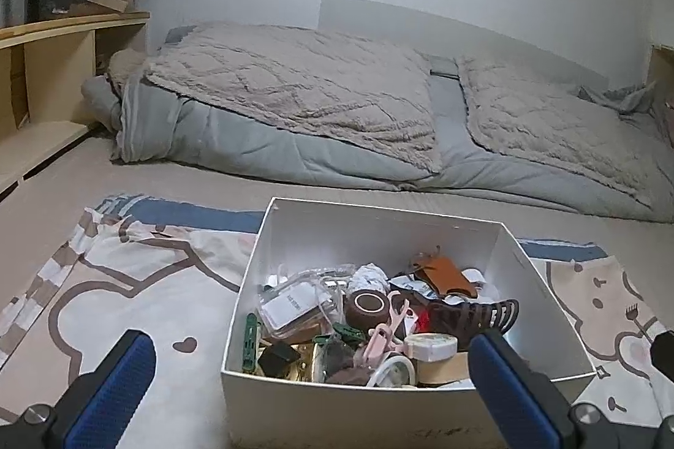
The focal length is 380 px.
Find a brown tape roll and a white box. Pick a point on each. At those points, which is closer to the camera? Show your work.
Brown tape roll: at (367, 309), depth ≈ 35.2 cm
White box: at (282, 416), depth ≈ 24.5 cm
Depths: 24.5 < 35.2
Answer: white box
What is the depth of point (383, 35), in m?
1.033
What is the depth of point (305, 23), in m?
1.027
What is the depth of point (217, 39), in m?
0.814
